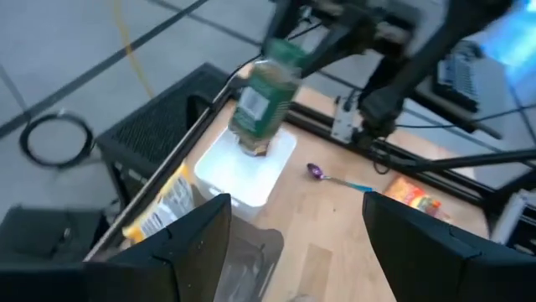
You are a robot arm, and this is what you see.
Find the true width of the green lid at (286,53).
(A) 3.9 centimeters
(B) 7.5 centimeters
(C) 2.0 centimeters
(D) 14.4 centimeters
C
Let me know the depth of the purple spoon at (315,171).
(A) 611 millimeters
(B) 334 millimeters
A
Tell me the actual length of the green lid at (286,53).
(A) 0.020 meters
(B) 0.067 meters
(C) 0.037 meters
C
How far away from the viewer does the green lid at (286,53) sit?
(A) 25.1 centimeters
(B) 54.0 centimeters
A
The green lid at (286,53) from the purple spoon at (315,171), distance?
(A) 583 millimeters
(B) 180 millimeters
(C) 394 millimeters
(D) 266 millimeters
C
